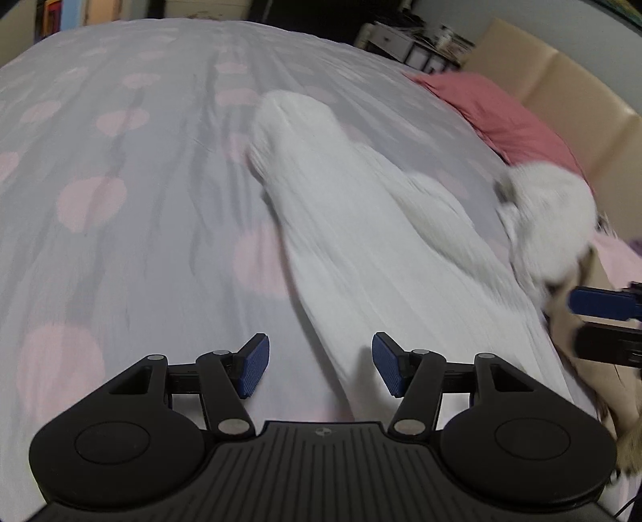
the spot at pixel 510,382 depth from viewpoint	73 millimetres
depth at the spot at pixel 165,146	250 millimetres
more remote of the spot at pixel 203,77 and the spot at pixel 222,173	the spot at pixel 203,77
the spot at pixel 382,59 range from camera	1000 millimetres
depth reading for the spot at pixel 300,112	277 millimetres
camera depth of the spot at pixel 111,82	302 millimetres
